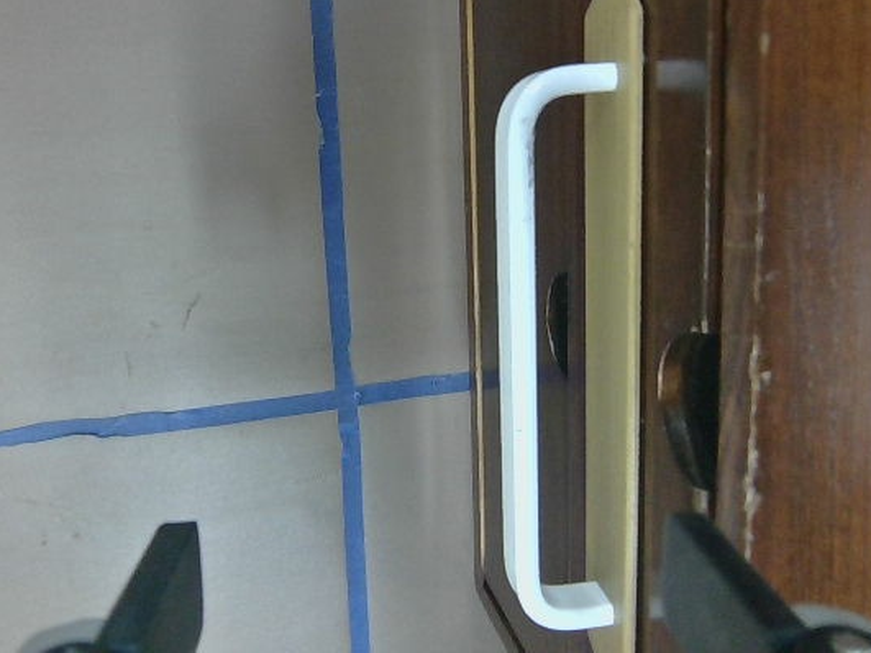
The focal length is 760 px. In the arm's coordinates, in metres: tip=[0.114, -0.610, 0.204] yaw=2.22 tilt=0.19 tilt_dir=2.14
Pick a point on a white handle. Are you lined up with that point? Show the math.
White handle: at (566, 607)
Where the gripper would land: (313, 328)
Gap right in the picture ≈ 0.056 m
Gap up in the picture ≈ -0.055 m
Picture right, in the arm's axes = (cos(yaw), sin(yaw)) = (cos(2.22), sin(2.22)) = (-0.605, 0.797)
Picture up, in the arm's axes = (-sin(yaw), cos(yaw)) = (-0.797, -0.605)
Move = gap right × picture right + gap up × picture up = 0.056 × (-0.605, 0.797) + (-0.055) × (-0.797, -0.605) = (0.010, 0.078) m
Target = tip + move = (0.114, -0.610) + (0.010, 0.078) = (0.124, -0.532) m
Distance to move = √(0.010² + 0.078²) = 0.079 m
Lined up (within 0.02 m)? 0.079 ≥ 0.02, so no
